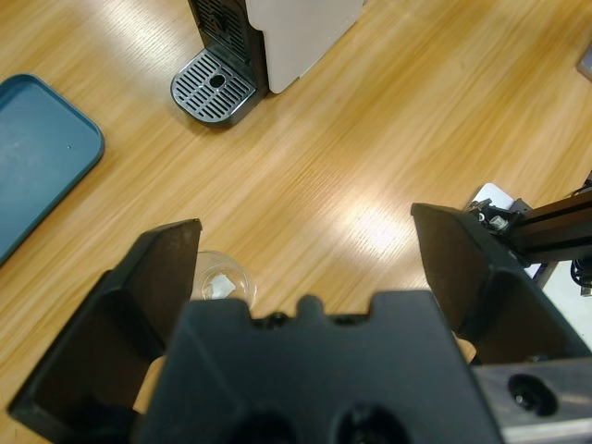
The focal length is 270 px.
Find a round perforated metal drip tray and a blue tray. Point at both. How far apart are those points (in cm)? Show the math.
Round perforated metal drip tray: at (208, 90), depth ≈ 32.5 cm
Blue tray: at (52, 143), depth ≈ 32.6 cm
Difference across the image ≈ 20.1 cm
Depth difference = 32.6 − 32.5 = 0.1 cm
Straight-line distance = √(difference across the image² + depth difference²) = √(20.1² + 0.1²) = 20.1 cm
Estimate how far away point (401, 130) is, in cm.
36.0
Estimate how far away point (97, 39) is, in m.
0.355
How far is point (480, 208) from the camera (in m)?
0.309
